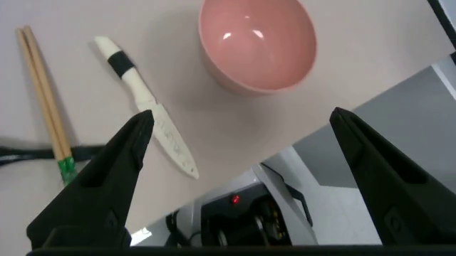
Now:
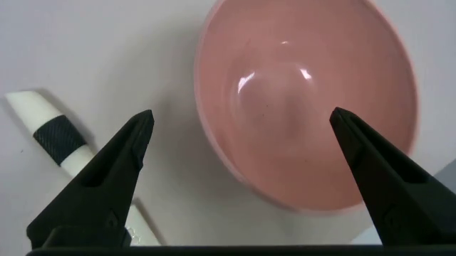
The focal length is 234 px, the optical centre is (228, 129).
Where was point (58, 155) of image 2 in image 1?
[119, 72]
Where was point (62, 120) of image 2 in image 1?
[121, 53]
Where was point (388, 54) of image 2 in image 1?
[299, 18]
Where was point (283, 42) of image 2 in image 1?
[246, 16]
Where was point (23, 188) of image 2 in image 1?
[99, 91]
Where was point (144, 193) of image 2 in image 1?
[166, 99]
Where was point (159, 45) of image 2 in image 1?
[173, 18]
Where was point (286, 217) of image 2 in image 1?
[250, 121]
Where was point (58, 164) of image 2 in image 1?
[120, 77]
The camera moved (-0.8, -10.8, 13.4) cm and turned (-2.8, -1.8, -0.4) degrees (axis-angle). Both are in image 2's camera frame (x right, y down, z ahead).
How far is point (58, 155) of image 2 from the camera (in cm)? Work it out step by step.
Match in image 1: (119, 72)
Lens distortion: small
Without the rotation = (119, 72) rotated by (2.8, 1.8, 0.4) degrees = (127, 60)
Parallax in y = 60 - 155 = -95 px
Pixels from centre = 60 - 129 = -69 px
Depth = (focal length * move down - pixels from centre * move ahead) / parallax = (234 * (-10.8) - (-69) * 13.4) / (-95) = (-2527.2 - (-924.6)) / (-95) = -1602.6 / (-95) = 16.9 cm
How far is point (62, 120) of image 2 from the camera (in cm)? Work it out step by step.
Match in image 1: (121, 53)
Lens distortion: small
Without the rotation = (121, 53) rotated by (2.8, 1.8, 0.4) degrees = (129, 41)
Parallax in y = 41 - 120 = -79 px
Pixels from centre = 41 - 129 = -88 px
Depth = (focal length * move down - pixels from centre * move ahead) / parallax = (234 * (-10.8) - (-88) * 13.4) / (-79) = (-2527.2 - (-1179.2)) / (-79) = -1348 / (-79) = 17.1 cm
